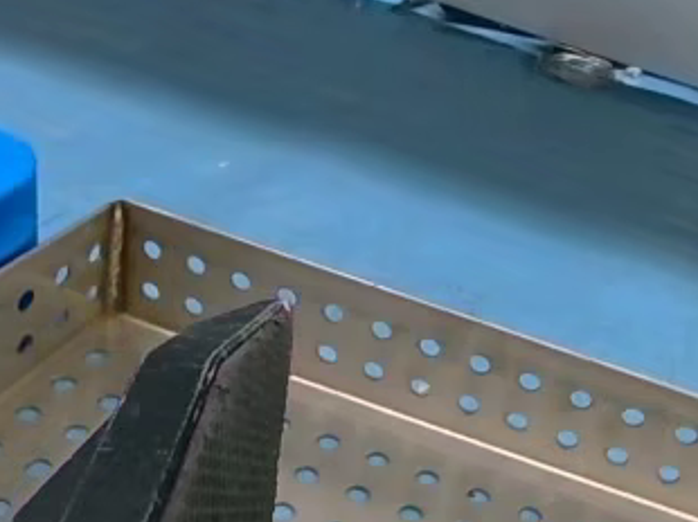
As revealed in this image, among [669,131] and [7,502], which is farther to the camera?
[669,131]

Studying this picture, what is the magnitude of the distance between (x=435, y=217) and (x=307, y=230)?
0.058 meters

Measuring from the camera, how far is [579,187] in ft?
1.327

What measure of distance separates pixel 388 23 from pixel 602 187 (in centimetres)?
22.2

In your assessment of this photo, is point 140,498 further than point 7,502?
No

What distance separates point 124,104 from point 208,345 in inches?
12.94

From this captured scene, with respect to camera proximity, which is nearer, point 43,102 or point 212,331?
point 212,331

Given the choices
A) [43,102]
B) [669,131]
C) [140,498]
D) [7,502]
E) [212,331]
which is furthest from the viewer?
[669,131]

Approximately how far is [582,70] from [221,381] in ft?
1.658

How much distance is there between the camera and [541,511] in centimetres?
22.6

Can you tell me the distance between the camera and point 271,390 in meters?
0.097

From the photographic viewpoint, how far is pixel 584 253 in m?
0.348

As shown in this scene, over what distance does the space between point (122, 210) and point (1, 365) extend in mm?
55

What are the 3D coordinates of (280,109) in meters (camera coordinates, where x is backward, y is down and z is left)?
(-0.421, -0.072, 0.031)

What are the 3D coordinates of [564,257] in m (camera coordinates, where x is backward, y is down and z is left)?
(-0.342, -0.001, -0.085)

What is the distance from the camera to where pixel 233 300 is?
0.855 feet

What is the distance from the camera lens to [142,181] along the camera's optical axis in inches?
13.29

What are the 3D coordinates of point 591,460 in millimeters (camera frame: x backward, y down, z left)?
(-237, 55, -67)

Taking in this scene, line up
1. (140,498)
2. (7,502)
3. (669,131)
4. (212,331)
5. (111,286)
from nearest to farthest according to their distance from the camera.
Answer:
(140,498), (212,331), (7,502), (111,286), (669,131)

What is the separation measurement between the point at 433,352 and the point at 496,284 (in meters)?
0.078

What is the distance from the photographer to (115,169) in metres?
0.342

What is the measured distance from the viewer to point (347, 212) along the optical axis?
0.345 m

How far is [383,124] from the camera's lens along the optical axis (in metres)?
0.427
